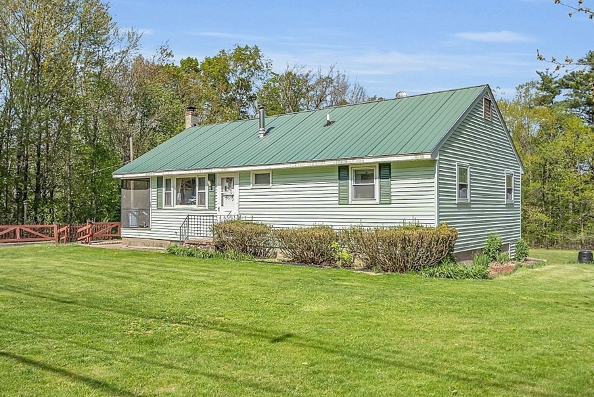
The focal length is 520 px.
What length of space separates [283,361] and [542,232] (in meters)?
28.8

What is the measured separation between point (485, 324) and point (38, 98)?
25372 millimetres

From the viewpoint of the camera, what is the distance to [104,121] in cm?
3054

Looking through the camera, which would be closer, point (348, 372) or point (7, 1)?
point (348, 372)

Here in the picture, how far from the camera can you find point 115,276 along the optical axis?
11286 mm

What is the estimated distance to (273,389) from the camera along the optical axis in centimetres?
463

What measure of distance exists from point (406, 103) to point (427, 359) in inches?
501

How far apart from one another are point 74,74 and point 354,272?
2147cm

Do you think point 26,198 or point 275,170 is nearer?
point 275,170

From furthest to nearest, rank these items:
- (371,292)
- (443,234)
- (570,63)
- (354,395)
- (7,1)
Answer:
(7,1), (443,234), (371,292), (570,63), (354,395)

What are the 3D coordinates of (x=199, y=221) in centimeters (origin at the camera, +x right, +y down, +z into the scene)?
(-340, 79, 1830)

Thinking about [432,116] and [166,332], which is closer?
[166,332]

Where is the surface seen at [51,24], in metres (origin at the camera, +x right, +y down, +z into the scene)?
(-12.13, -8.56, 25.69)

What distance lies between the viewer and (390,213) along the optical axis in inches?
555

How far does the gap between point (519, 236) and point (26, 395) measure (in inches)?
692

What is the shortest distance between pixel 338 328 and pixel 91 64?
26281mm

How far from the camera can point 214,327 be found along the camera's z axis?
22.3 feet

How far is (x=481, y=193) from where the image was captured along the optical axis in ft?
52.7

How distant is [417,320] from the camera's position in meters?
7.34

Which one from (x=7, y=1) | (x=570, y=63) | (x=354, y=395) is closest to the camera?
(x=354, y=395)

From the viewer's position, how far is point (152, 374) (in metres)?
4.92

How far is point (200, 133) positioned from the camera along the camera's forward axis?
2264 centimetres

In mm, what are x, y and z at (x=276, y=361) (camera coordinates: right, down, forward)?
(-214, 1687, 5415)
